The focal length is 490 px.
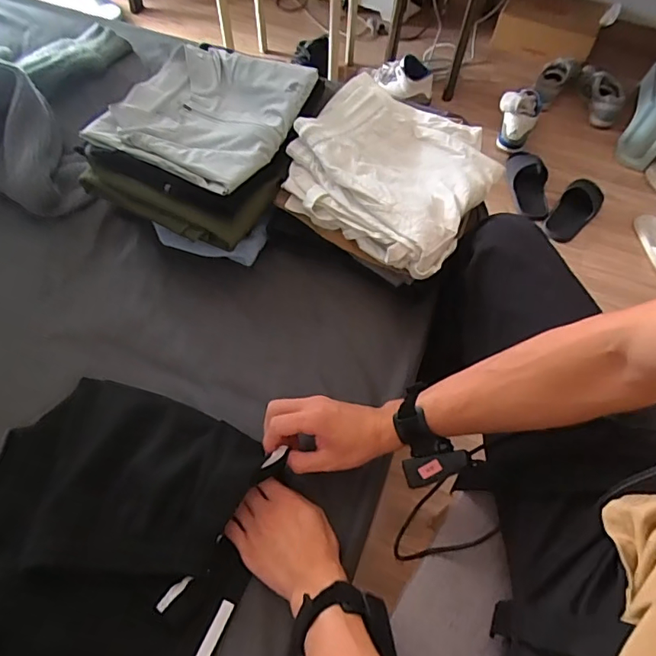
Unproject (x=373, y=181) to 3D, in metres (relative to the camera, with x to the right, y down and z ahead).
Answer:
(0.062, -0.200, 0.670)

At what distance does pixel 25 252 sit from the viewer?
28.22 inches

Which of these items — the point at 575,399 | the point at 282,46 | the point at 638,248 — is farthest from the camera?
the point at 282,46

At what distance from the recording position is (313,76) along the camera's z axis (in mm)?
715

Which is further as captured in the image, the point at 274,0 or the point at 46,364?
the point at 274,0

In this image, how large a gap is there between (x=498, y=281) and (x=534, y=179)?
0.980 m

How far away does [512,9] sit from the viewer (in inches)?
68.47

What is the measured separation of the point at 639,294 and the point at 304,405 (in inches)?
42.88

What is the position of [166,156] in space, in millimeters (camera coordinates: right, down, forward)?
(-211, -224, 644)

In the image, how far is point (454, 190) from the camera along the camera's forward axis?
27.33 inches

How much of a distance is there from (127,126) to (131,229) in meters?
0.148

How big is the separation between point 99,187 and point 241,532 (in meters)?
0.496

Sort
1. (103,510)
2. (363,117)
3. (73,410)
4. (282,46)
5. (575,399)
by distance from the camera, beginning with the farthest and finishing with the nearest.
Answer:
(282,46) → (363,117) → (73,410) → (103,510) → (575,399)

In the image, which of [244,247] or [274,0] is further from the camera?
[274,0]

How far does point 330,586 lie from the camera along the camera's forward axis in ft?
1.492

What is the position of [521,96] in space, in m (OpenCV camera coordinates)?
(0.541, -0.648, 1.376)

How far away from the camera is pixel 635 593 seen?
1.165 ft

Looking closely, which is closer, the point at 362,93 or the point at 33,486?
the point at 33,486

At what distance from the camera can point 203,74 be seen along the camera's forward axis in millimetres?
762

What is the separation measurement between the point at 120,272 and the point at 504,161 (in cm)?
123.5

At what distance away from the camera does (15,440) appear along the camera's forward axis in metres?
0.567

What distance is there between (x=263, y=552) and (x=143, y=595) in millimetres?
124

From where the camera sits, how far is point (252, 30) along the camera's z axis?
1.874 meters
